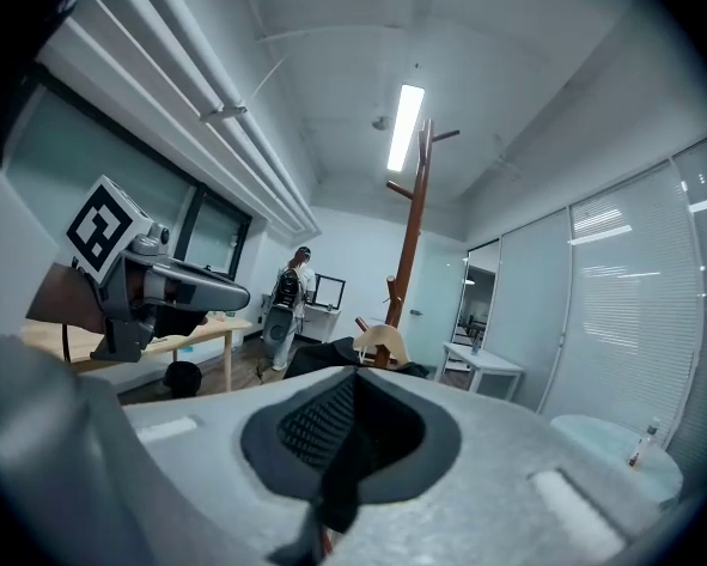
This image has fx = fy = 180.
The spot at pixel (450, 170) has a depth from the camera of 98.7 inches.
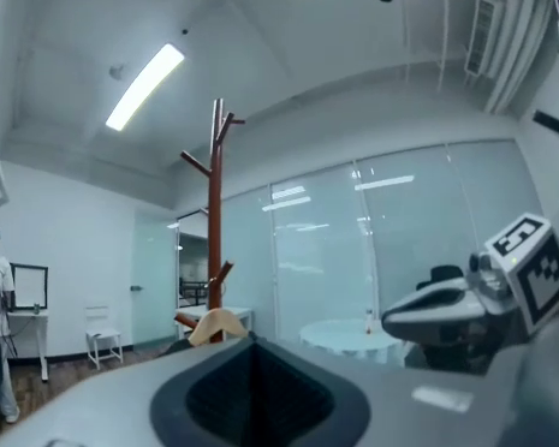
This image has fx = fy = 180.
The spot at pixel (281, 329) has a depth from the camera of 77.7 inches.
